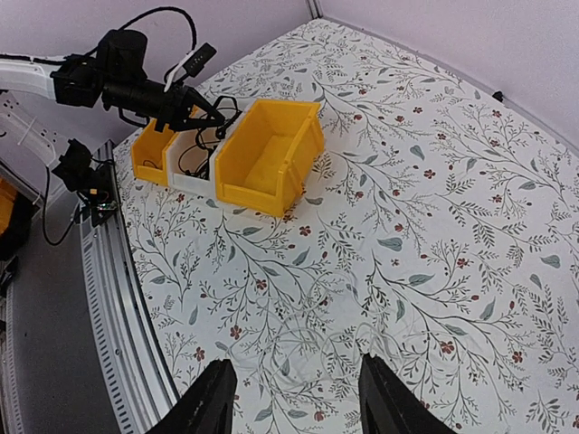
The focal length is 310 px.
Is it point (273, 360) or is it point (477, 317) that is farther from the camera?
point (273, 360)

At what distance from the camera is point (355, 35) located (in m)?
0.671

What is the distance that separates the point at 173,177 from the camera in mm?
514

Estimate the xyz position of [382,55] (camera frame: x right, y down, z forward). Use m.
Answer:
(0.201, -0.350, 0.598)

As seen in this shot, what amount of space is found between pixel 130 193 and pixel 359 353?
21.60 inches

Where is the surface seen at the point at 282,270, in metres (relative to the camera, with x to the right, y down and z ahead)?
(-0.011, 0.075, 0.411)

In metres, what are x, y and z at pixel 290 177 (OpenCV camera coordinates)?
(0.000, -0.051, 0.418)

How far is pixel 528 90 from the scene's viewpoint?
40.3 centimetres

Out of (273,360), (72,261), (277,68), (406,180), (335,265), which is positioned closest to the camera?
(273,360)

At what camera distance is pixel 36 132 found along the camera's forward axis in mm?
449

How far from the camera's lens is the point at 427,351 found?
0.996 ft

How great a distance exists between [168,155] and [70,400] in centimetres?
49.0

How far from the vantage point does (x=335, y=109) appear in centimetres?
54.4

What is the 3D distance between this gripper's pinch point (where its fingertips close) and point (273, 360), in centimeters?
28.9

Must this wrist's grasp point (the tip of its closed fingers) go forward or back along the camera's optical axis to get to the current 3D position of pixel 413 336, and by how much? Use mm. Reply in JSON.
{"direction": "forward", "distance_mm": 224}

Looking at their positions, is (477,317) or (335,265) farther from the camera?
(335,265)

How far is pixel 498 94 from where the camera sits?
0.460m

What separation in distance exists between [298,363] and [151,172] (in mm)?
429

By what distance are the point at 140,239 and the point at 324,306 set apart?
0.361 metres

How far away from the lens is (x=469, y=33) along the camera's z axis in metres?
0.441

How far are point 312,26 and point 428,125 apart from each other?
511mm

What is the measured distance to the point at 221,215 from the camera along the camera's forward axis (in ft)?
1.620

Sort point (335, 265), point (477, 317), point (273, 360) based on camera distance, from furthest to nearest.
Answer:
point (335, 265) > point (273, 360) > point (477, 317)

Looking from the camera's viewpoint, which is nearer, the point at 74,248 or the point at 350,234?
the point at 350,234

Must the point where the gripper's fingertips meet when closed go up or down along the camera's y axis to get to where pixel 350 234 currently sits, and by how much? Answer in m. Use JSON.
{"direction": "up", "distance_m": 0.026}

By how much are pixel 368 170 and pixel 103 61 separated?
427 mm

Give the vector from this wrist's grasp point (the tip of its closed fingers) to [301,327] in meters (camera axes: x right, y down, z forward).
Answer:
(0.012, 0.087, 0.270)
